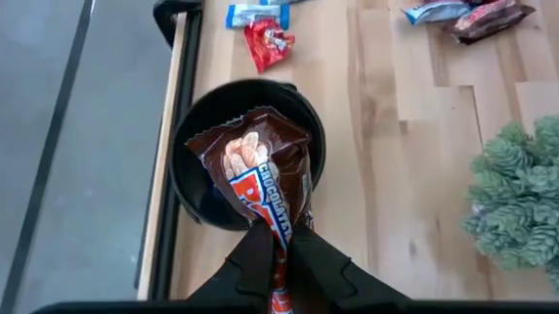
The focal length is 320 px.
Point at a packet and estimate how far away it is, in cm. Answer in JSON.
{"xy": [242, 15], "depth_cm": 45.9}
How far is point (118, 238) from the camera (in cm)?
134.2
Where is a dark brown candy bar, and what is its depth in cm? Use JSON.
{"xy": [498, 15], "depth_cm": 37.8}
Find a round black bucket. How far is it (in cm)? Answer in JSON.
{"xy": [244, 94], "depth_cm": 32.6}
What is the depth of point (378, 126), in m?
0.39
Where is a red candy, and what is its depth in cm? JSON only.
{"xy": [269, 42], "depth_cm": 43.4}
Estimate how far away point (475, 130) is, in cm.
36.6
